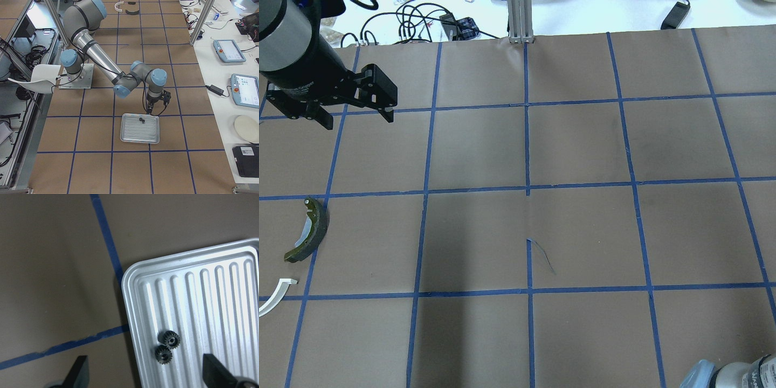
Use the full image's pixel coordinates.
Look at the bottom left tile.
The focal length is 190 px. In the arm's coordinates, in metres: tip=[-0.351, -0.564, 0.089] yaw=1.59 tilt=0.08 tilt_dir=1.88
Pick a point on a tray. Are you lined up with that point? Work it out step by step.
Tray: at (210, 299)
Going straight down, the gripper lands at: (135, 331)
Gap right in the image: about 0.102 m
Gap up in the image: about 0.035 m
Image right, in the arm's axes = (cos(yaw), sin(yaw)) = (cos(1.59), sin(1.59)) = (-0.019, 1.000)
Image up, in the arm's axes = (-sin(yaw), cos(yaw)) = (-1.000, -0.019)
Move = gap right * image right + gap up * image up = 0.102 * (-0.019, 1.000) + 0.035 * (-1.000, -0.019) = (-0.037, 0.101) m
Target = tip + move = (-0.351, -0.564) + (-0.037, 0.101) = (-0.388, -0.463) m
Distance to move = sqrt((-0.037)^2 + 0.101^2) = 0.108 m
Lined up (within 0.02 m)? 0.108 >= 0.02, so no
